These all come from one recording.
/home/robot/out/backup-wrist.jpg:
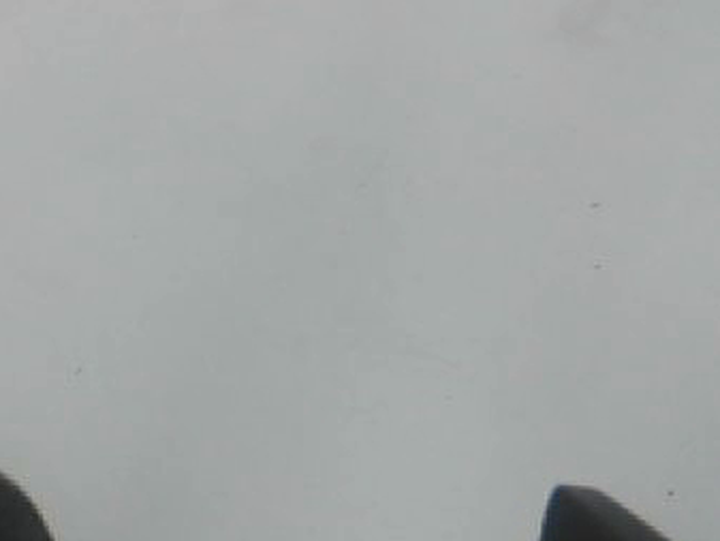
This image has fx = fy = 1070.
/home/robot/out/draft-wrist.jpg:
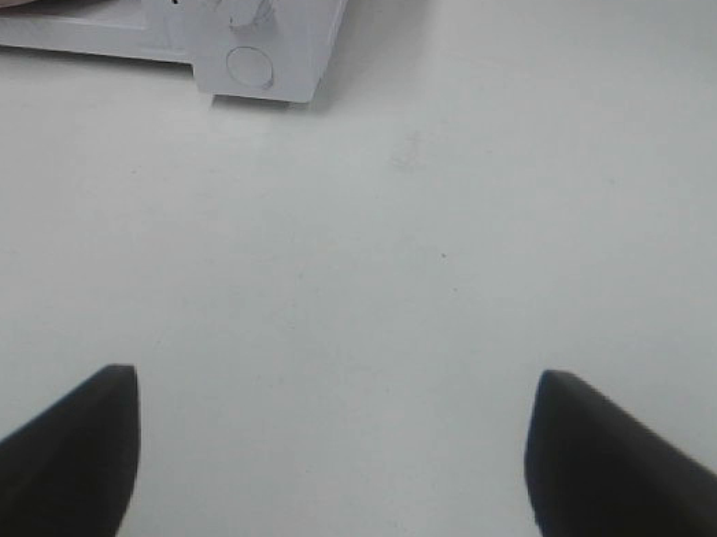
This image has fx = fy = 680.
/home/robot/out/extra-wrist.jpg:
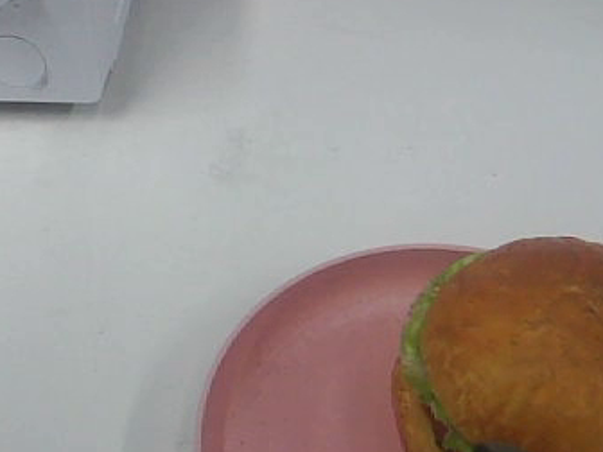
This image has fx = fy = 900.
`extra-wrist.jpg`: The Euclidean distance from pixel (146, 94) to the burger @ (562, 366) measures thirty-three centimetres.
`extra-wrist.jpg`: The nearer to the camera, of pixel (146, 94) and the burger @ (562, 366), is the burger @ (562, 366).
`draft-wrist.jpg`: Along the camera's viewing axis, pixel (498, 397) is thirty-eight centimetres out.
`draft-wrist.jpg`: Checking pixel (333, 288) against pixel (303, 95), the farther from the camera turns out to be pixel (303, 95).
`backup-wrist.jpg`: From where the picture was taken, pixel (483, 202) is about forty-four centimetres away.
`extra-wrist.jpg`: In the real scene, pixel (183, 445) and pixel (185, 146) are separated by nineteen centimetres, point to point.
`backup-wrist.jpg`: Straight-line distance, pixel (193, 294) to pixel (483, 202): twelve centimetres.
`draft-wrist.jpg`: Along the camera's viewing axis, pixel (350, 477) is thirty-six centimetres out.
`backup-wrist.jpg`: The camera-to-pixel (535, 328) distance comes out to forty-two centimetres.
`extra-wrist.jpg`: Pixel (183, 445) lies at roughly thirty-nine centimetres from the camera.
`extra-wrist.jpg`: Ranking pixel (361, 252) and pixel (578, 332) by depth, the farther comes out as pixel (361, 252).
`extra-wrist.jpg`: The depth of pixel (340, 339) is forty-two centimetres.
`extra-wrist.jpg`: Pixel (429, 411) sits thirty-six centimetres from the camera.
